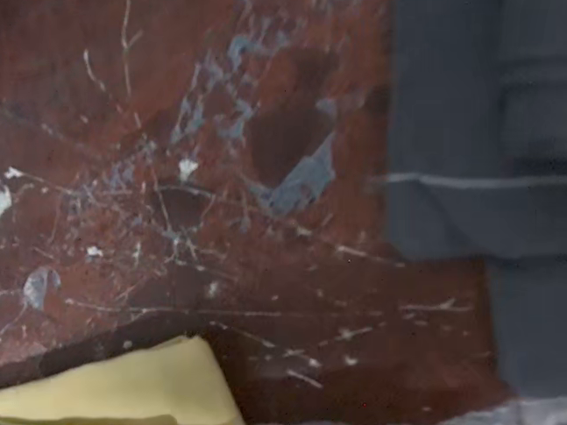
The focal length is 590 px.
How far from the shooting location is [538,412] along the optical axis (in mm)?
115

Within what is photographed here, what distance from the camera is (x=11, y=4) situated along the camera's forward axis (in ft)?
0.463

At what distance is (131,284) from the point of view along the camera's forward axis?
0.136 metres

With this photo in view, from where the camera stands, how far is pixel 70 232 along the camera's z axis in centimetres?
13.9

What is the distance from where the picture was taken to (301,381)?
126 millimetres

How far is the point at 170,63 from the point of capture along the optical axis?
0.132 metres

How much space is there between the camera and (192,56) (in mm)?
131

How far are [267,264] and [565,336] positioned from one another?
5.7 cm

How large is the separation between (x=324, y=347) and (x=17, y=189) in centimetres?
8.4

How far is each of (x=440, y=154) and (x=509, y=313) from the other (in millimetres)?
30

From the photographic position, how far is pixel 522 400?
0.115 meters

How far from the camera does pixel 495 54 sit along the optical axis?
0.360ft

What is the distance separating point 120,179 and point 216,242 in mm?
27

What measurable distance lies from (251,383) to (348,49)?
6.7 centimetres

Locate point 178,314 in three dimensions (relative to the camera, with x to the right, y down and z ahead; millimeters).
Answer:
(-25, 22, 133)

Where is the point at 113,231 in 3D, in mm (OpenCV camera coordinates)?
(-41, 5, 136)

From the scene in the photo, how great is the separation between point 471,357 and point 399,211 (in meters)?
0.030

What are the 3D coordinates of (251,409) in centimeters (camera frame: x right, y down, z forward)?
(-0.8, 4.2, 12.8)
